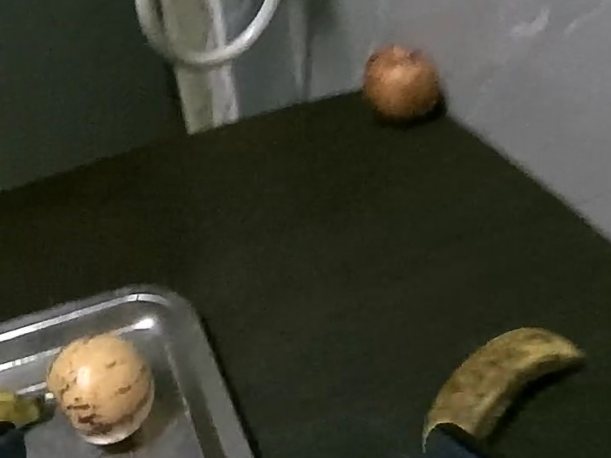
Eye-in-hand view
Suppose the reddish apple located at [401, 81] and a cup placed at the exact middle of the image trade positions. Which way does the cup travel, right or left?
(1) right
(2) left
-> (1) right
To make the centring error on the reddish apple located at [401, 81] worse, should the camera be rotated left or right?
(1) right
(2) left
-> (2) left
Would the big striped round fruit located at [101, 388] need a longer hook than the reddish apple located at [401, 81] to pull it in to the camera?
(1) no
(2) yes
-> (1) no
